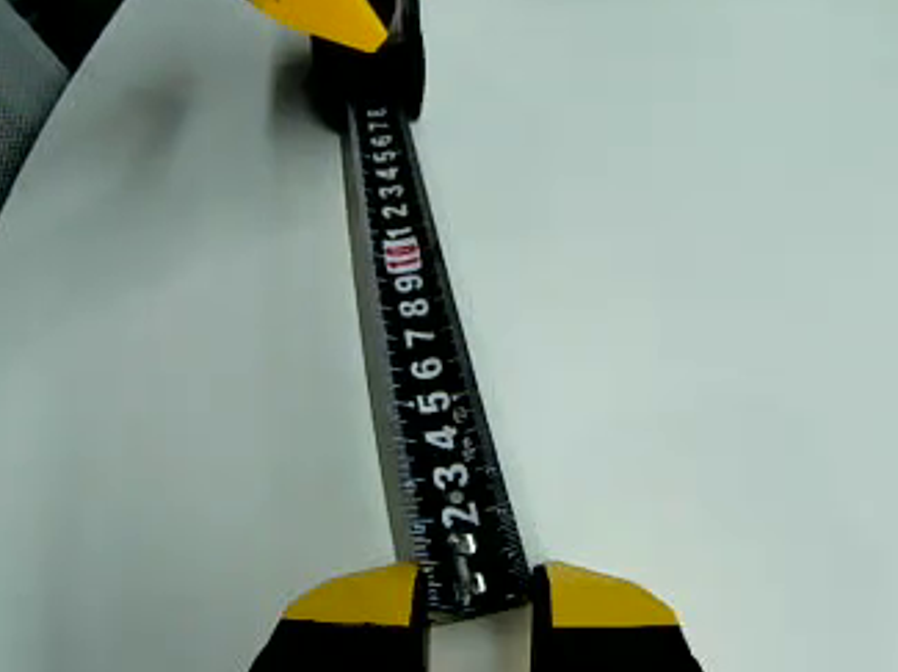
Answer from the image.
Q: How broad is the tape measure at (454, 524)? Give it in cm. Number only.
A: 2.7
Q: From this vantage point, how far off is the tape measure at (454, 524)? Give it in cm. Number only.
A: 11.8
